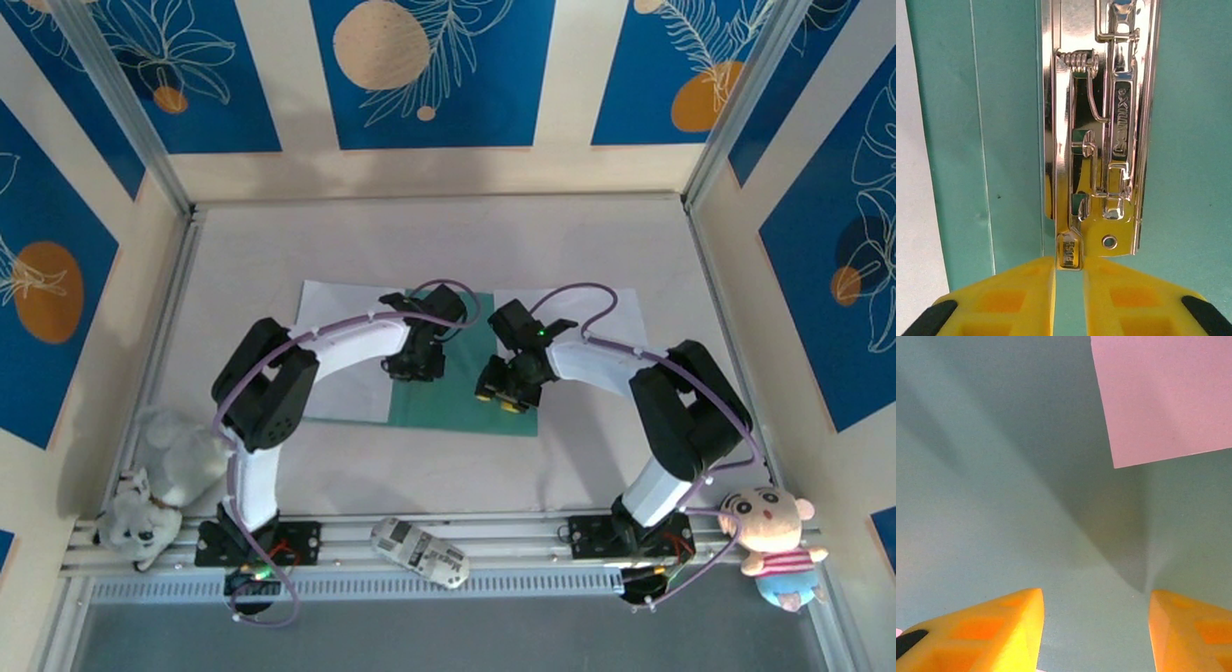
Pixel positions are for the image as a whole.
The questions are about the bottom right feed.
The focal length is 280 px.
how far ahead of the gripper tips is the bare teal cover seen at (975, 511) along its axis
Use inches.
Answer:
Around 1.0 inches forward.
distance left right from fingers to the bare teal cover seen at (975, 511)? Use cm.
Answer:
Probably 4.8 centimetres left.
